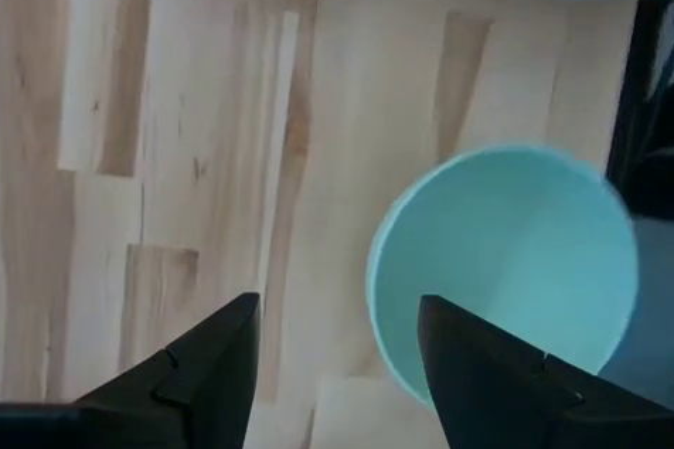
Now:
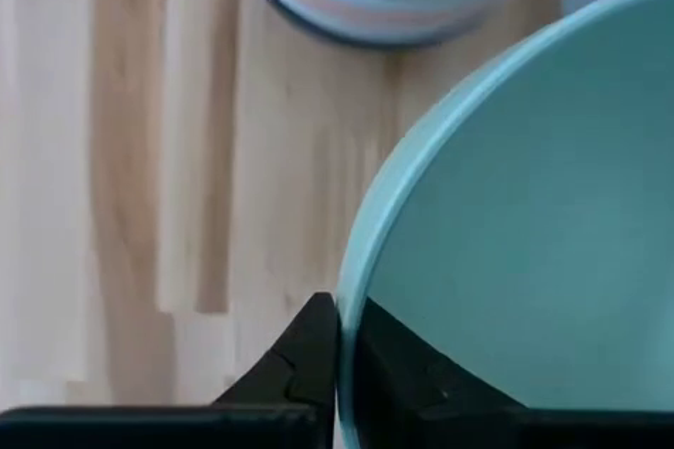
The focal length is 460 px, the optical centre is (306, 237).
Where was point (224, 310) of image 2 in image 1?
[130, 175]
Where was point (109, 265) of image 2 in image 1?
[8, 116]
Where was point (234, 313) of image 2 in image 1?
[140, 179]
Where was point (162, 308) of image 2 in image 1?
[62, 166]
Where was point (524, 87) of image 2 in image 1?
moved
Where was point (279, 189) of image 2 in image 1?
[194, 53]
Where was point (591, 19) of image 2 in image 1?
moved
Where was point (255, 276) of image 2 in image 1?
[164, 142]
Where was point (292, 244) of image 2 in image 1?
[204, 111]
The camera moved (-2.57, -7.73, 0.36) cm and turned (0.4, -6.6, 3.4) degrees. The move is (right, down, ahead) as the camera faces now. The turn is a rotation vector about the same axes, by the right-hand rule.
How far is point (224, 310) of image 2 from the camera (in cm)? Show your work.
In image 1: (130, 175)
Lens distortion: small
Without the rotation = (130, 175) rotated by (-0.4, 6.6, -3.4) degrees = (185, 189)
Parallax in y = 189 - 310 = -121 px
Pixels from centre = 189 - 237 = -48 px
Depth = (focal length * move down - pixels from centre * move ahead) / parallax = (460 * (-7.73) - (-48) * 0.36) / (-121) = (-3555.8 - (-17.28)) / (-121) = -3538.52 / (-121) = 29.2 cm
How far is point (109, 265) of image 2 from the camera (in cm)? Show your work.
In image 1: (8, 116)
Lens distortion: small
Without the rotation = (8, 116) rotated by (-0.4, 6.6, -3.4) degrees = (73, 142)
Parallax in y = 142 - 265 = -123 px
Pixels from centre = 142 - 237 = -95 px
Depth = (focal length * move down - pixels from centre * move ahead) / parallax = (460 * (-7.73) - (-95) * 0.36) / (-123) = (-3555.8 - (-34.2)) / (-123) = -3521.6 / (-123) = 28.6 cm
